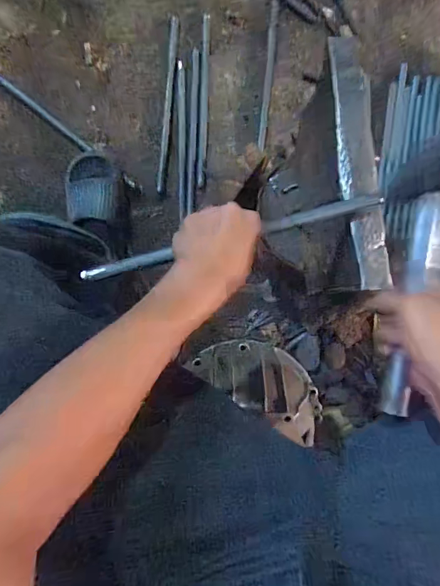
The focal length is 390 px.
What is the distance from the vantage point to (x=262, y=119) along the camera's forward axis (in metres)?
0.795

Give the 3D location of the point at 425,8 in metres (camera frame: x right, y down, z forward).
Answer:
(0.427, -0.591, 0.812)

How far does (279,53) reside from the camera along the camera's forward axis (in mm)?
786

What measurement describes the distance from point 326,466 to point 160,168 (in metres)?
0.607

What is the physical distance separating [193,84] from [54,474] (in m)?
0.740

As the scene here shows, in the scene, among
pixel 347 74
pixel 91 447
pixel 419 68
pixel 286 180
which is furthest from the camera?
pixel 419 68

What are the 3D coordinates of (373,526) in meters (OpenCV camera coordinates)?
(0.142, 0.217, 0.362)

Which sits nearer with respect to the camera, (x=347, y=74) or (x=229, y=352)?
(x=347, y=74)

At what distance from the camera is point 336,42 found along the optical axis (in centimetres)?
46.3

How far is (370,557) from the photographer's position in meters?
0.349

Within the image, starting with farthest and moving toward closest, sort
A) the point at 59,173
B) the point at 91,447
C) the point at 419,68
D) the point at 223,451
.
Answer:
the point at 419,68 → the point at 59,173 → the point at 223,451 → the point at 91,447

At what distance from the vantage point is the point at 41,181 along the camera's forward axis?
738mm

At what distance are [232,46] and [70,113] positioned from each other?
0.346m

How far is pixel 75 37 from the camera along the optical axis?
0.769m

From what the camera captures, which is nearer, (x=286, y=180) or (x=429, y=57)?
(x=286, y=180)

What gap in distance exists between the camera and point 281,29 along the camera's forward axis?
30.86 inches

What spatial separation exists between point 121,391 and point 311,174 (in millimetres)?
449

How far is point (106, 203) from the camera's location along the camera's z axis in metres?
0.736

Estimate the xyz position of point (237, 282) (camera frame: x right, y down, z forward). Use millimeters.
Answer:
(18, -11, 384)

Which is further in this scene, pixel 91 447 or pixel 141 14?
pixel 141 14

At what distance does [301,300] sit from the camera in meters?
0.816

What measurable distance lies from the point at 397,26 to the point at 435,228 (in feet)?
2.255

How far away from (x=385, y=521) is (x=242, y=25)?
0.866 meters
